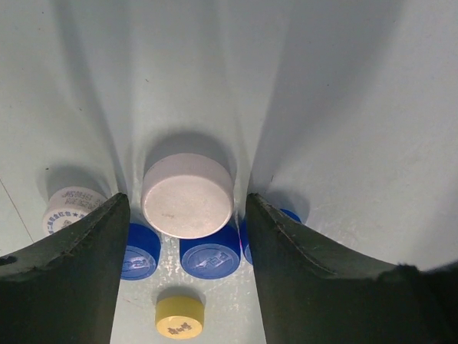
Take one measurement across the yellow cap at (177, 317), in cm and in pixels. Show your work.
Physical size ~ 2.8 cm
Edges: (156, 317), (203, 317)
Size in the image = 203 - 156 = 47 px
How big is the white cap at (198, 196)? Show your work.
Physical size ~ 3.7 cm
Edges: (142, 196), (232, 196)
Size in the image = 232 - 142 = 90 px
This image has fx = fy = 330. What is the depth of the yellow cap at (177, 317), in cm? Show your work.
Distance from the camera = focal length * physical size / size in the image = 330 * 2.8 / 47 = 19.7 cm
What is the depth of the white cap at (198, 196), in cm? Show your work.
Distance from the camera = focal length * physical size / size in the image = 330 * 3.7 / 90 = 13.6 cm
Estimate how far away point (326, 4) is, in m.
0.102
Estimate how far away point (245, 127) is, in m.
0.128
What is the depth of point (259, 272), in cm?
12.0
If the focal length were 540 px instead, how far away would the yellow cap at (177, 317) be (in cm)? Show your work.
Distance from the camera = focal length * physical size / size in the image = 540 * 2.8 / 47 = 32.2 cm
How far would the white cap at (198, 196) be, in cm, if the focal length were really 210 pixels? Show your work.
Distance from the camera = focal length * physical size / size in the image = 210 * 3.7 / 90 = 8.6 cm
